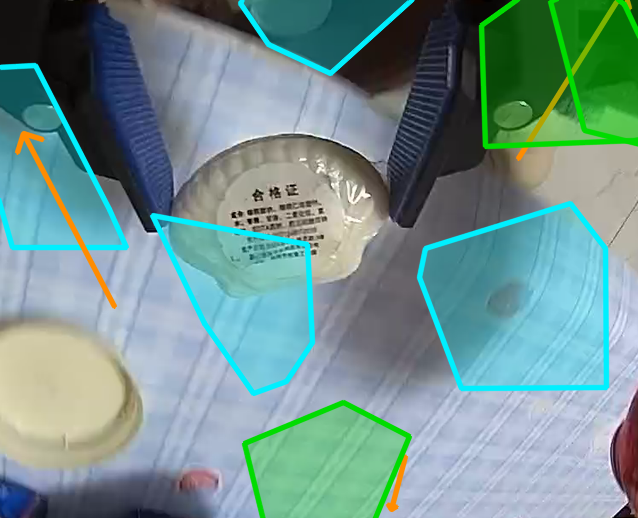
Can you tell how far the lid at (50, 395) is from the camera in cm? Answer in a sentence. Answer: The estimated depth of the lid at (50, 395) from the camera is 22.6 centimeters.
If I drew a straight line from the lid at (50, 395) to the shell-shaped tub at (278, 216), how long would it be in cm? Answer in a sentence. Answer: A straight line from the lid at (50, 395) to the shell-shaped tub at (278, 216) would be 17.8 centimeters long.
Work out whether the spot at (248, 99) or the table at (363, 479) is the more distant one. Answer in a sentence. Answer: Comparing the table at (363, 479) and the spot at (248, 99), the more distant object is the table at (363, 479).
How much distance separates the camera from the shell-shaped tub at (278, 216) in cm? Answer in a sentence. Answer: The depth at the shell-shaped tub at (278, 216) is 11.7 centimeters.
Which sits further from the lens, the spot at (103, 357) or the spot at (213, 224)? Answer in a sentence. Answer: Out of the spot at (213, 224) and the spot at (103, 357), the one further from the camera is the spot at (103, 357).
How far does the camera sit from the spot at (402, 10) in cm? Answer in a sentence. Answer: The camera is separated from the spot at (402, 10) by 43.2 centimeters.
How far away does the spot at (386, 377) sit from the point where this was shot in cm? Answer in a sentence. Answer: Looking through the camera, the spot at (386, 377) is about 28.2 centimeters away.
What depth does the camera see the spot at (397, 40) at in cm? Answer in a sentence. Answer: Relative to the camera, the spot at (397, 40) sits at a depth of 41.6 centimeters.
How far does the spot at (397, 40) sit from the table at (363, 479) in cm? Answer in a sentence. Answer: A string stretched from the table at (363, 479) to the spot at (397, 40) would measure 34.6 centimeters.
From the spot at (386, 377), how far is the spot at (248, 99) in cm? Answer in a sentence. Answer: Measured point to point, the spot at (386, 377) and the spot at (248, 99) are 16.5 centimeters apart.
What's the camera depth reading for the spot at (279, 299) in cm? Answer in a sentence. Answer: The z-distance from the camera to the spot at (279, 299) is 23.9 centimeters.
